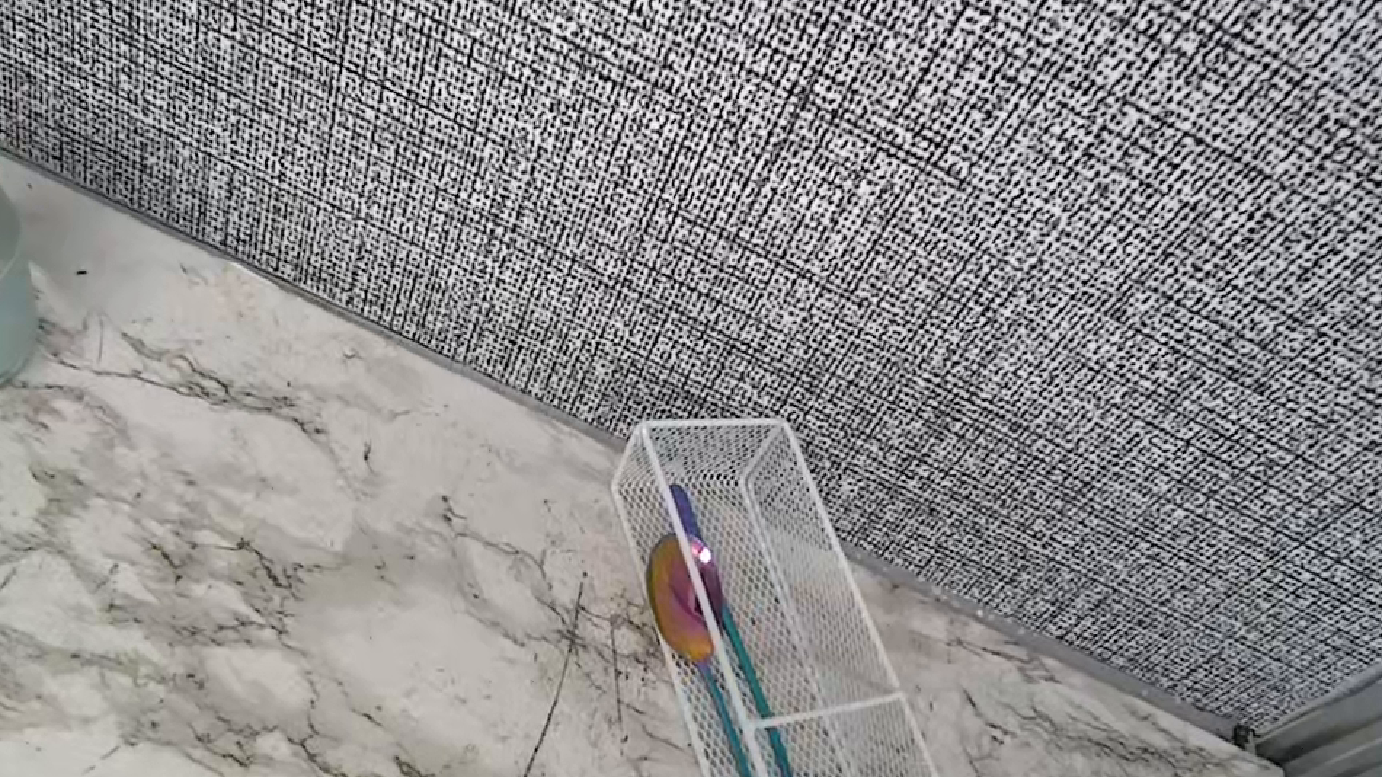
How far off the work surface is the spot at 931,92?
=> 20.4cm
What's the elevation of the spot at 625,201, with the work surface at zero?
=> 10.4cm
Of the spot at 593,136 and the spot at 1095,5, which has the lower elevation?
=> the spot at 593,136
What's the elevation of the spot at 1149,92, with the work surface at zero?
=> 23.8cm
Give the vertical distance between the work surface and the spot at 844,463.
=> 2.7cm
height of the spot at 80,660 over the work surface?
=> 0.0cm
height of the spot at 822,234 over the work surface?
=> 13.2cm
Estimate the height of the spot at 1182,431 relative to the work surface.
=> 12.5cm
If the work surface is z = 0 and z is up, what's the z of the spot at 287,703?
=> 0.0cm
